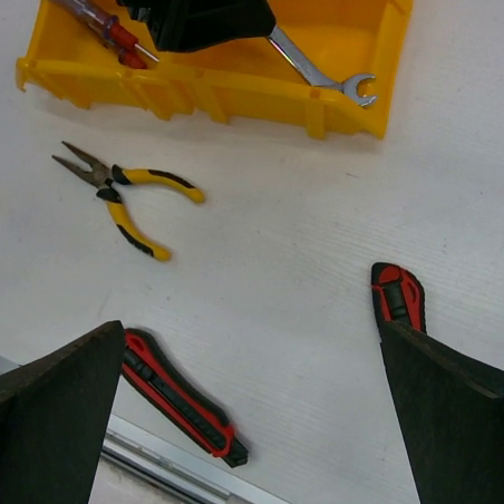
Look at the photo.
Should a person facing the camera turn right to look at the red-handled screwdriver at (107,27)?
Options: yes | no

yes

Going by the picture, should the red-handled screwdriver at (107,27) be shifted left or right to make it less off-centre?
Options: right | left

right

